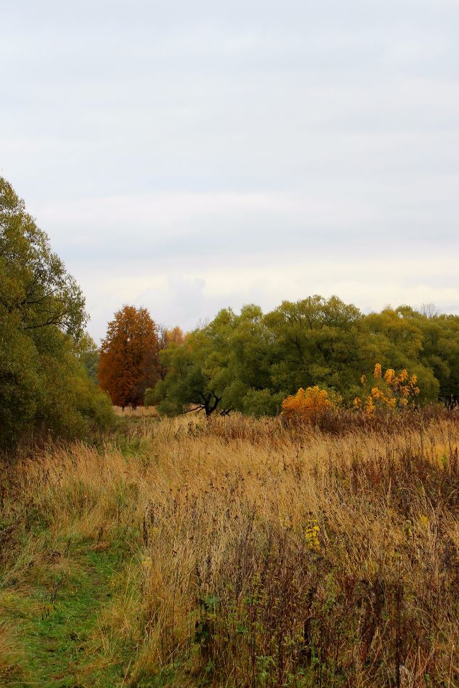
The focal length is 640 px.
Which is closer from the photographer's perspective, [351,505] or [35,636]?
[35,636]

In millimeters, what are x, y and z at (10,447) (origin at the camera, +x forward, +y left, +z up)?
(17618, 6005, -2850)

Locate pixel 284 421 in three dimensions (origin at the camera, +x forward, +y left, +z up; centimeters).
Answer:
(1765, -154, -216)

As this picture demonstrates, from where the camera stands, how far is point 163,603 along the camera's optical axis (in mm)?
5079

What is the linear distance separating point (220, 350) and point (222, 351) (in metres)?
0.33

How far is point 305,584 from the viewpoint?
465cm

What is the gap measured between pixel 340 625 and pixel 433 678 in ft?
2.74

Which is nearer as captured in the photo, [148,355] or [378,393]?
[378,393]

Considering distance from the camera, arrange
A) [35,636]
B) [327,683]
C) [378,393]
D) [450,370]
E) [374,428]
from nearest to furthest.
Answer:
[327,683]
[35,636]
[374,428]
[378,393]
[450,370]

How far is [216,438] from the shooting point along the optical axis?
14.8m

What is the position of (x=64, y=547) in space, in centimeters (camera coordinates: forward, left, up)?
(807, 208, -258)

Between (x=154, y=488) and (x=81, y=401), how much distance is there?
12759mm

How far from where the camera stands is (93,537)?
8781 mm

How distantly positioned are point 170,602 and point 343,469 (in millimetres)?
4427

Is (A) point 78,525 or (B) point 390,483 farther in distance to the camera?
(A) point 78,525

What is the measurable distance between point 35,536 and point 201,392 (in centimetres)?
3922

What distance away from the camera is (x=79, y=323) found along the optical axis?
20200 millimetres

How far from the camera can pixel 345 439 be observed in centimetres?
1215

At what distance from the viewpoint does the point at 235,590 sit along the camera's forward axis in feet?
16.2

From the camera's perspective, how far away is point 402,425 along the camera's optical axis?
1331 centimetres

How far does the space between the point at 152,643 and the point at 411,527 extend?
2.70 m

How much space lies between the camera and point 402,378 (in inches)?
719

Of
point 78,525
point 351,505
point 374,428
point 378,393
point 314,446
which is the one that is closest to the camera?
point 351,505
